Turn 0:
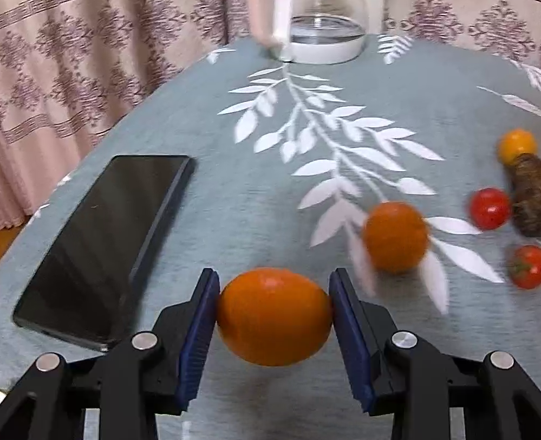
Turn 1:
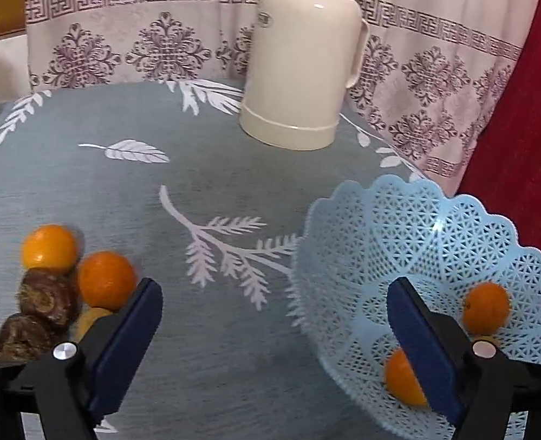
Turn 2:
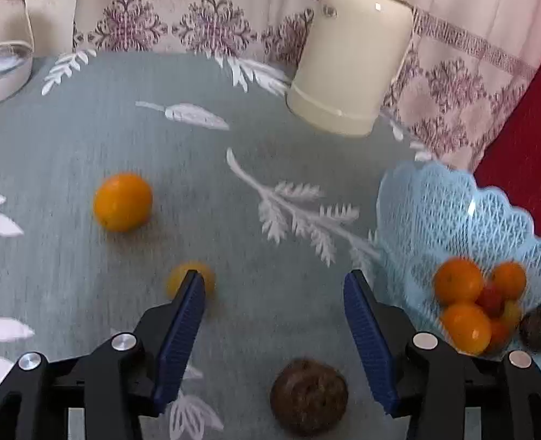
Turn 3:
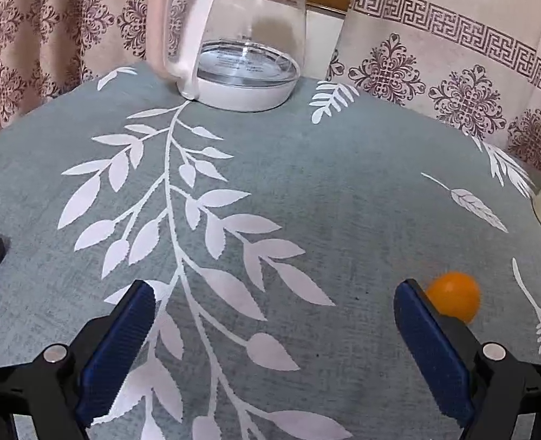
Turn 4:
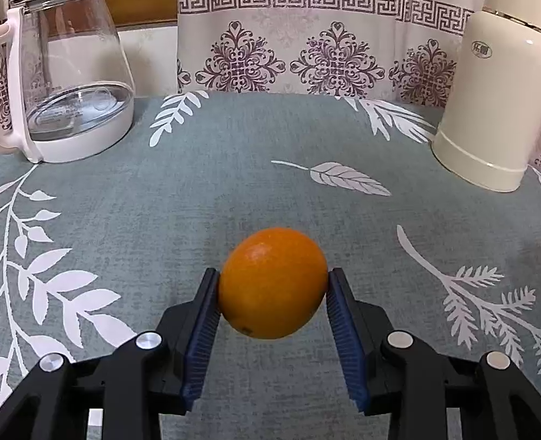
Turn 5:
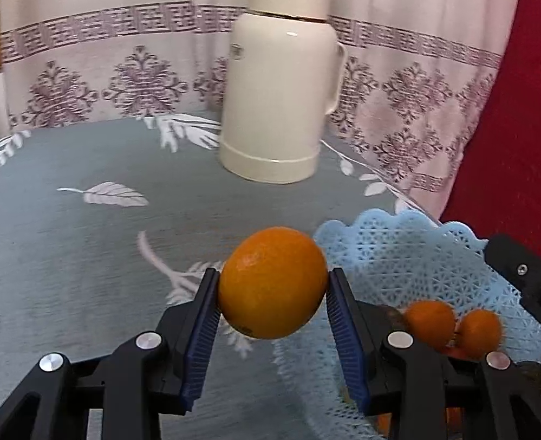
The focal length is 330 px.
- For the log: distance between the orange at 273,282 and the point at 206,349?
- 3.1 cm
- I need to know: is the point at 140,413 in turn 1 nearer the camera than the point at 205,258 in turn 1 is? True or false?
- True
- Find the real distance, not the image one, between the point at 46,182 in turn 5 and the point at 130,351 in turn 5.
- 33.2 cm
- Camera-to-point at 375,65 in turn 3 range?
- 46.0 cm
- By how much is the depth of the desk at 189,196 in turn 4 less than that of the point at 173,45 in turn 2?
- 24.1 cm
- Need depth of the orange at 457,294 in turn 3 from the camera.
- 17.8 cm
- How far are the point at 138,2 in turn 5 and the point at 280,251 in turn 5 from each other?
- 49.9 cm
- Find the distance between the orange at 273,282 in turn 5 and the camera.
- 10.7 cm
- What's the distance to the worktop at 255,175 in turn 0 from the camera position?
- 24.5 cm
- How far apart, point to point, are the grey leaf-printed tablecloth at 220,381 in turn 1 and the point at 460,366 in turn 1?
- 14.0 cm
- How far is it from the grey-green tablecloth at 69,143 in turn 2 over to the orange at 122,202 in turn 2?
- 12.1 cm
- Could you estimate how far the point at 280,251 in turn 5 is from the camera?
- 11.2 cm
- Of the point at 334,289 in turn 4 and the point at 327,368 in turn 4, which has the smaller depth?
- The point at 334,289 in turn 4
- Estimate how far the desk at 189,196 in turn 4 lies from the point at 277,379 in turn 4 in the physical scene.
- 16.3 cm
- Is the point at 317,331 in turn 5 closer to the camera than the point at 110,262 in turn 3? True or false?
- False
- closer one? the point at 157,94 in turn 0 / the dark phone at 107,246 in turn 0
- The dark phone at 107,246 in turn 0
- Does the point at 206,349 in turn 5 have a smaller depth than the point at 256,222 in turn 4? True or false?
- True
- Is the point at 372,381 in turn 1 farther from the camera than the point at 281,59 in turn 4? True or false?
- False
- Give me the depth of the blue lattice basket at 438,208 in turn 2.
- 28.6 cm
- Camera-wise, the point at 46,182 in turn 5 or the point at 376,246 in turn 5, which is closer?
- The point at 376,246 in turn 5
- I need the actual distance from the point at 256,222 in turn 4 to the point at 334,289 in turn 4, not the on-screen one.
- 14.2 cm
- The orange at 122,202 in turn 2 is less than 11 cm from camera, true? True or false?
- False
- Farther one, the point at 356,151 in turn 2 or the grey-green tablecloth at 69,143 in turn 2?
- The point at 356,151 in turn 2
